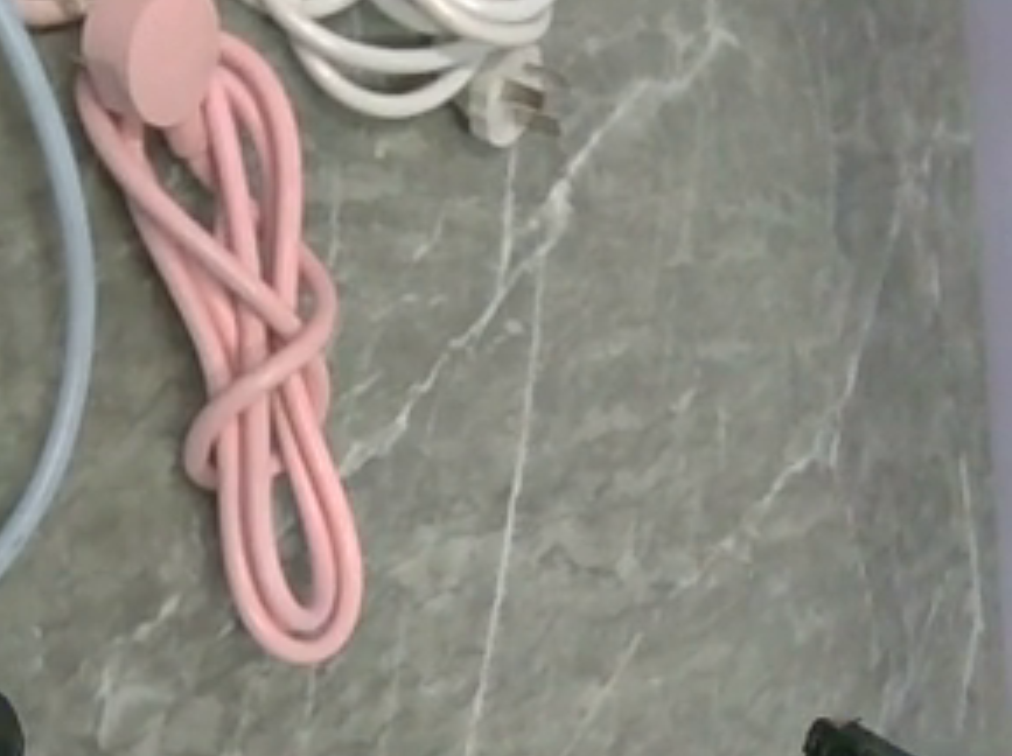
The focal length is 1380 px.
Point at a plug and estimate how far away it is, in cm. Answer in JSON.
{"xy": [509, 99], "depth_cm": 44.8}
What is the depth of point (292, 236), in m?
0.376
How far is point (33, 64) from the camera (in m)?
0.327
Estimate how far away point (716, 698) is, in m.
0.583
